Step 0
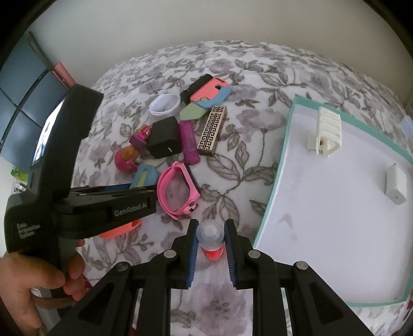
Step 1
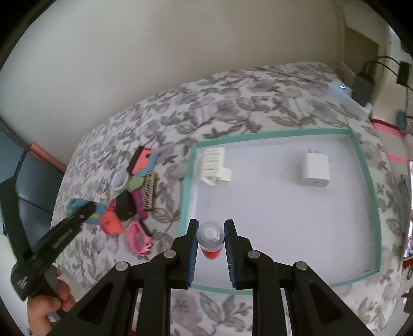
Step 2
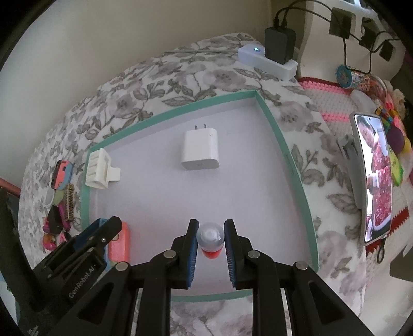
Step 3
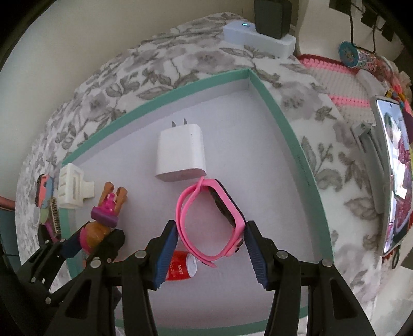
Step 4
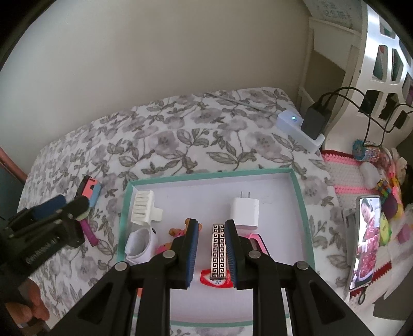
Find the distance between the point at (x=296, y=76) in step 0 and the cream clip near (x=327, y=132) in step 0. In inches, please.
7.5 in
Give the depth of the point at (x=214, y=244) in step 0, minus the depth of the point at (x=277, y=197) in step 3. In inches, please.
-1.2 in
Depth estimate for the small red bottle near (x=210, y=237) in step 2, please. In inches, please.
3.7 in
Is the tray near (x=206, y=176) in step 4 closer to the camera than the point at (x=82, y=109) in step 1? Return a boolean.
true
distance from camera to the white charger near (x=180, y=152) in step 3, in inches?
5.0 in
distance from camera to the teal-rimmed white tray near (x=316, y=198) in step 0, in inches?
5.9 in
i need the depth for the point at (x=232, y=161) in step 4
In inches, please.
11.8 in
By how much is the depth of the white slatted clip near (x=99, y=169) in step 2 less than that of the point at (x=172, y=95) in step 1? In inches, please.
11.1 in
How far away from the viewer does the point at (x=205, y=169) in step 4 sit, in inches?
11.8 in
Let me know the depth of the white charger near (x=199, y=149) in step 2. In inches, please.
6.9 in
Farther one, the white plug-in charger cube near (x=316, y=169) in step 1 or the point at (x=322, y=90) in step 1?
the point at (x=322, y=90) in step 1
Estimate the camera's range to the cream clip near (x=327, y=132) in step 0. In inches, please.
5.0 in
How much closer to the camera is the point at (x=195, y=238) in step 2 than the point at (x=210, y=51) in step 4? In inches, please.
10.0 in
